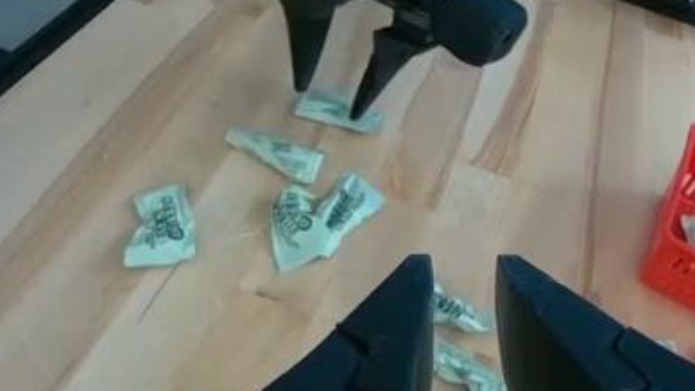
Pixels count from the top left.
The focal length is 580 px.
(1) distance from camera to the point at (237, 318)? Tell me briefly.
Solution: 309 mm from the camera.
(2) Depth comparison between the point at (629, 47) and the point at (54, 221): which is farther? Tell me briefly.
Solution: The point at (629, 47), by depth.
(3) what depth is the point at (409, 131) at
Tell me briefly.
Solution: Somewhere near 402 mm.
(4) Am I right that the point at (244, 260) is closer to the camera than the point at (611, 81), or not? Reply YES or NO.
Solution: YES
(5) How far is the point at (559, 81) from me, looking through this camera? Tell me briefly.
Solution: The camera is 455 mm from the point at (559, 81).
